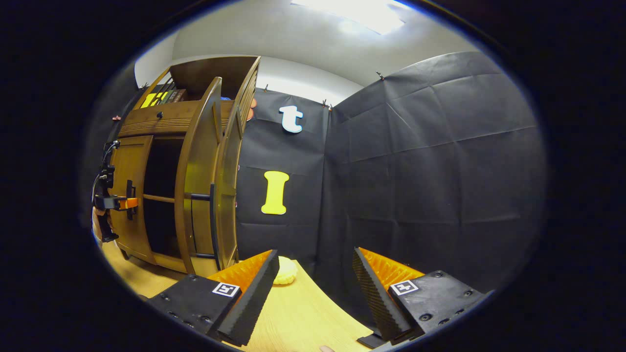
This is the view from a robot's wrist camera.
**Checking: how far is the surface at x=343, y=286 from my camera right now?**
812 mm.

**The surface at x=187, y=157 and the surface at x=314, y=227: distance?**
1109 mm.

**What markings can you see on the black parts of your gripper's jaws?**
Each jaw has a small square black-and-white marker on it.

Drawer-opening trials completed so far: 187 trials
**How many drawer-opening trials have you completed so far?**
I have completed 187 drawer-opening trials so far.

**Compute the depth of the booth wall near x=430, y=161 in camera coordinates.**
527 mm.

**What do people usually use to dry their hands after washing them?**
A towel

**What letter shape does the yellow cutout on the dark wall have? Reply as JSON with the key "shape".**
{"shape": "letter I"}

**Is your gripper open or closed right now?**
It is open

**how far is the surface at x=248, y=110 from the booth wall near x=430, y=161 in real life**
1041 mm.

